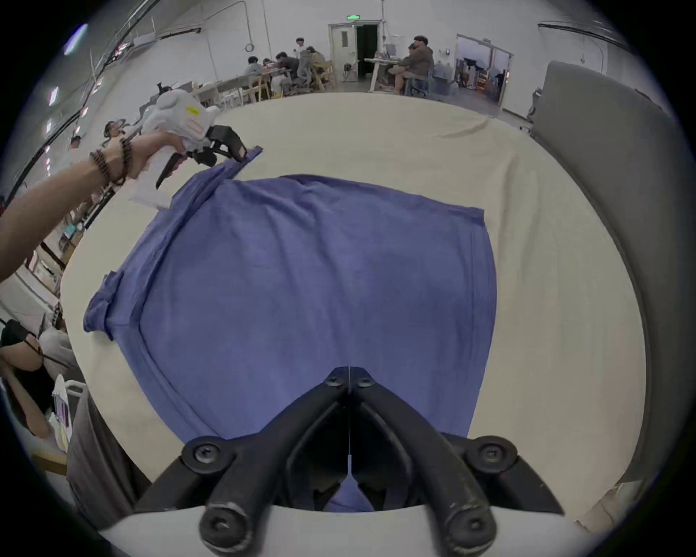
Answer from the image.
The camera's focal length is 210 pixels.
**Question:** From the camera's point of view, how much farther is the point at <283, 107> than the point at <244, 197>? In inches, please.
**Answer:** Approximately 15.4 inches.

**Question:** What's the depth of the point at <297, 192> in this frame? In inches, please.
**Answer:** Approximately 10.6 inches.

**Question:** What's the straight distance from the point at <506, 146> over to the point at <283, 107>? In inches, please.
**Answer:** Approximately 34.1 inches.

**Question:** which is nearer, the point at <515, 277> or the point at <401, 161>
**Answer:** The point at <515, 277>.

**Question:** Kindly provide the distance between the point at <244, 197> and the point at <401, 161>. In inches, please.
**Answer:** Approximately 10.6 inches.

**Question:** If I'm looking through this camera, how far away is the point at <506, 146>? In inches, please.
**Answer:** Approximately 16.3 inches.

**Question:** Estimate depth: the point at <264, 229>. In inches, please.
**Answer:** Approximately 9.4 inches.

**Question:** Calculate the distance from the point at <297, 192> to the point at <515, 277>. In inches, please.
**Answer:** Approximately 11.9 inches.

